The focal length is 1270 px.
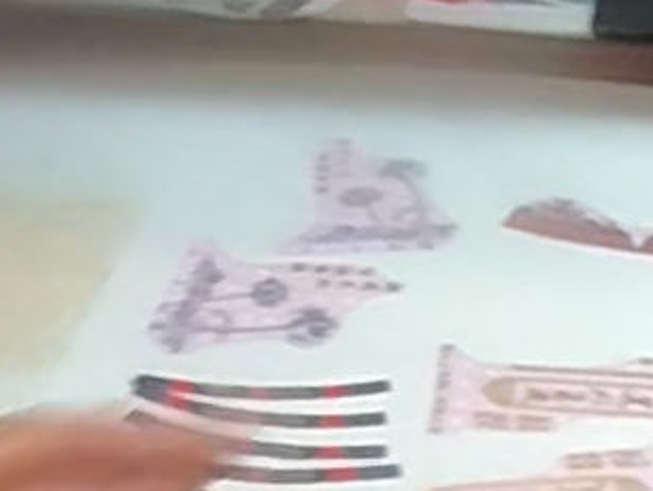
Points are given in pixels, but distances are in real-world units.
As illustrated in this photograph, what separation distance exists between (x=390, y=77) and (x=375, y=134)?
0.062 metres

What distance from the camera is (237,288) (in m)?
0.614

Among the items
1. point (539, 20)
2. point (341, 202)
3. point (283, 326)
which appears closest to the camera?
point (283, 326)

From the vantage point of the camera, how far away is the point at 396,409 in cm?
53.9

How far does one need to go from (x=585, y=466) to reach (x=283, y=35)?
0.401 metres

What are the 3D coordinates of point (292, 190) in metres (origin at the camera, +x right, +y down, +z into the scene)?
(-0.018, -0.029, 0.675)

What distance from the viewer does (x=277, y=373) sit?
0.563 m

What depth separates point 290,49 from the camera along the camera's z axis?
0.795 meters

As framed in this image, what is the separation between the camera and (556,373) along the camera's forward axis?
0.547m

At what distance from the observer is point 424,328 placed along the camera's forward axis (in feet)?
1.904

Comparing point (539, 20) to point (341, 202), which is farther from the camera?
point (539, 20)

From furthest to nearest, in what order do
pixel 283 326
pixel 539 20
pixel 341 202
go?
pixel 539 20
pixel 341 202
pixel 283 326

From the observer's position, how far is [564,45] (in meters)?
0.761

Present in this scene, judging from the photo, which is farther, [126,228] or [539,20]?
[539,20]

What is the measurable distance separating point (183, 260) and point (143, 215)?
0.158 ft

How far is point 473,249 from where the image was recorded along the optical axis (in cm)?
63.1

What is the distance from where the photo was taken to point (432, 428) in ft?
1.729

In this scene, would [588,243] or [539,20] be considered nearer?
[588,243]

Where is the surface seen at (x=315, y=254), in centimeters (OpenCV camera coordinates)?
(-0.5, 0.4, 63.0)

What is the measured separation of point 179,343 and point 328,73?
249mm

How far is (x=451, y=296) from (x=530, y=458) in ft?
0.371

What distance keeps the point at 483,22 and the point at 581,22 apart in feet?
0.200

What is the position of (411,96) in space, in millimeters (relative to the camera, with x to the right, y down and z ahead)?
(50, -88, 750)
